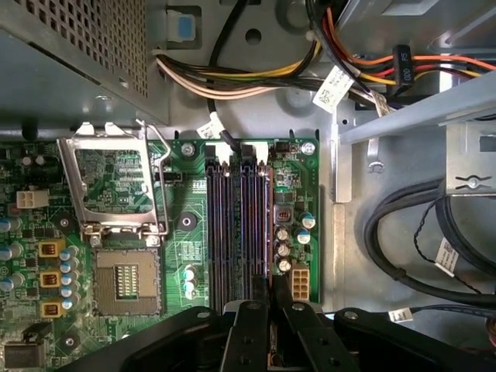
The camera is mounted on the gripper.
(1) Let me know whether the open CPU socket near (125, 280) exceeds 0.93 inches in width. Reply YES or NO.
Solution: YES
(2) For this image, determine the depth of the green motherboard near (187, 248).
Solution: Its depth is about 18.6 centimetres.
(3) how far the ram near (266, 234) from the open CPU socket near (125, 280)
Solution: I'd say 9.1 centimetres.
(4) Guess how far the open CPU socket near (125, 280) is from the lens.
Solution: 18.6 centimetres.
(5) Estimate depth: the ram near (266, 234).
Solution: Maybe 17.8 centimetres.
